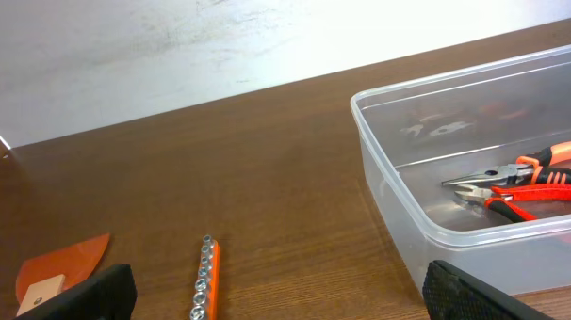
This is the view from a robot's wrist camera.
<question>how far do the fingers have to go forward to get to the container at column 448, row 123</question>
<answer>0.239 m</answer>
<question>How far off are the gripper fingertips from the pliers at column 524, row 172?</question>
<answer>0.304 m</answer>
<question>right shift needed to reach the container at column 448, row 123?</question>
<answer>Yes</answer>
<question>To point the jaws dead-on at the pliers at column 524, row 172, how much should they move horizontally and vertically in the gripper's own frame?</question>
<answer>Right: 0.232 m; down: 0.057 m</answer>
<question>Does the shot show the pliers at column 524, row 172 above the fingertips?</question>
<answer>Yes</answer>
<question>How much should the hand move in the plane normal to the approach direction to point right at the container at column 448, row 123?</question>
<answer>Right: 0.177 m; down: 0.025 m</answer>
